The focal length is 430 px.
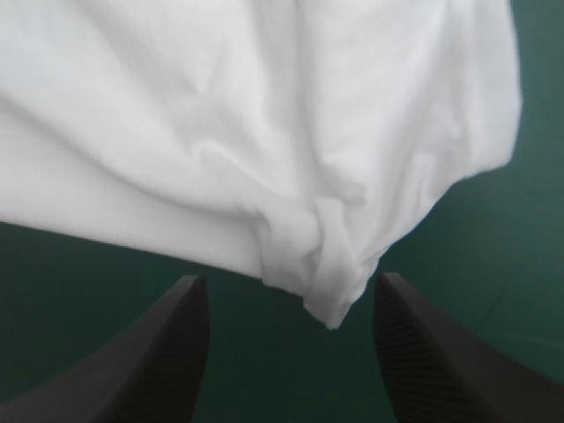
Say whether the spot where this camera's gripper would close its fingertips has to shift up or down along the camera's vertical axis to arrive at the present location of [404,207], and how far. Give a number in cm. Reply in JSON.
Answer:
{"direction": "up", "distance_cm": 2.6}

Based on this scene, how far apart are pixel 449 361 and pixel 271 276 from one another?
0.397ft

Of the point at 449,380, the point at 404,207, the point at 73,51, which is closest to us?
the point at 449,380

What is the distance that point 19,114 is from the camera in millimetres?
214

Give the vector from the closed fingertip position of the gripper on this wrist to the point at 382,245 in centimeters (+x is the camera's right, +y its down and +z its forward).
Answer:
(3.7, -1.1, 4.3)

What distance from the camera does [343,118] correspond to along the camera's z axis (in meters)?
0.17

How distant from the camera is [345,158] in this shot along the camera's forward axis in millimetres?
167

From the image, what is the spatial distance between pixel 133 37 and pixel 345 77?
3.75 inches

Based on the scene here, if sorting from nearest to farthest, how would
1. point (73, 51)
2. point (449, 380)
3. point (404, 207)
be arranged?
1. point (449, 380)
2. point (404, 207)
3. point (73, 51)

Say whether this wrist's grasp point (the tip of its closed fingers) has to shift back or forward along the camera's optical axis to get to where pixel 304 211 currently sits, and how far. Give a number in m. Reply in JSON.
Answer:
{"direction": "forward", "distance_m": 0.054}

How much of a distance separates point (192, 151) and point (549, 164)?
14.9cm

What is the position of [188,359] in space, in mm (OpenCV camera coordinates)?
(-22, 40, 102)

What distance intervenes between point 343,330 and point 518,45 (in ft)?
0.46

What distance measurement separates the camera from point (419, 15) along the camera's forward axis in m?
0.16

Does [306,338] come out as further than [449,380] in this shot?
Yes

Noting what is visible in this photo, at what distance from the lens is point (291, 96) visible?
185 mm

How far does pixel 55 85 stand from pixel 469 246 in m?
0.20

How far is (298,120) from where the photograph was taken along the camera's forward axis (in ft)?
0.61

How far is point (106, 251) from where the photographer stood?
226 mm

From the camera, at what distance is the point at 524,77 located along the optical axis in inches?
6.66

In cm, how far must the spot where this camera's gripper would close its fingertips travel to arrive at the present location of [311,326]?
9.5

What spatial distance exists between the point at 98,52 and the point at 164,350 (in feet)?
0.52

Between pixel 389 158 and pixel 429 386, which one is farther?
pixel 389 158

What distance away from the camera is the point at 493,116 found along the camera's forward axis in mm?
161

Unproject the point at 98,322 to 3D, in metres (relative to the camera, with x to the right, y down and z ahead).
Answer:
(-0.097, 0.070, 0.234)

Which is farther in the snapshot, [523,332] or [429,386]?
[523,332]

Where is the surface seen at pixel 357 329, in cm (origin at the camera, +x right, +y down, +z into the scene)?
(3.6, 6.5, 20.6)
